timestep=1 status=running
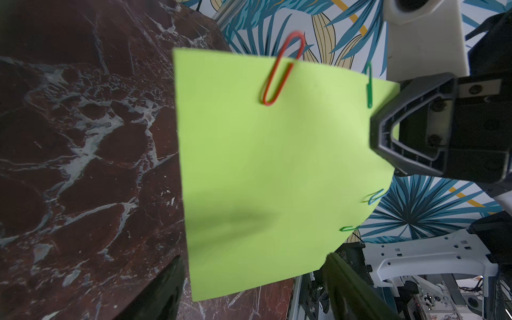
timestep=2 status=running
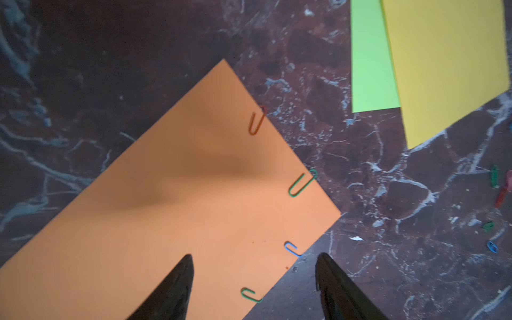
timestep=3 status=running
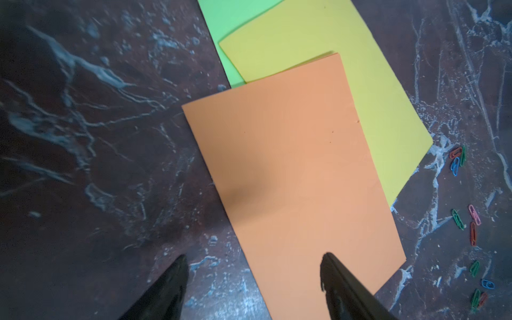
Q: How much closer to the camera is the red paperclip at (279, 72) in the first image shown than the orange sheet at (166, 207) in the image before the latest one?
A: 0.07 metres.
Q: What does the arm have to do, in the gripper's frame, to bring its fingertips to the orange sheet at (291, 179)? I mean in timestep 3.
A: Right by 0.03 metres / up by 0.00 metres / forward by 0.07 metres.
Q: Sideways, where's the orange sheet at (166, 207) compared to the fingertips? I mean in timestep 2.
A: Left by 0.06 metres.
